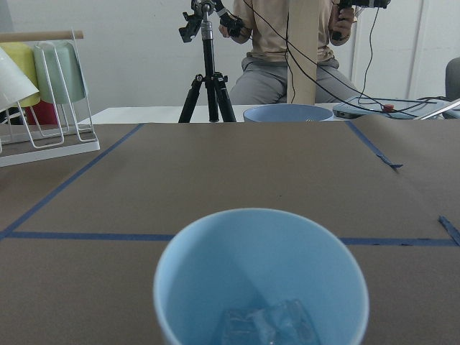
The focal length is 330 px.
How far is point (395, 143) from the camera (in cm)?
50.6
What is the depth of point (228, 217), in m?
0.193
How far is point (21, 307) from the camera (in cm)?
22.6
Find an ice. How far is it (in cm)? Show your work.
Location: (269, 323)
Edge pixels: (221, 322), (311, 322)
Apparent size = 311 - 221 = 90 px
Physical size ≈ 5.2 cm
Depth = focal length * physical size / apparent size = 330 * 5.2 / 90 = 19.1 cm
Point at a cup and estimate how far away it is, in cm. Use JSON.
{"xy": [263, 273], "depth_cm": 19.9}
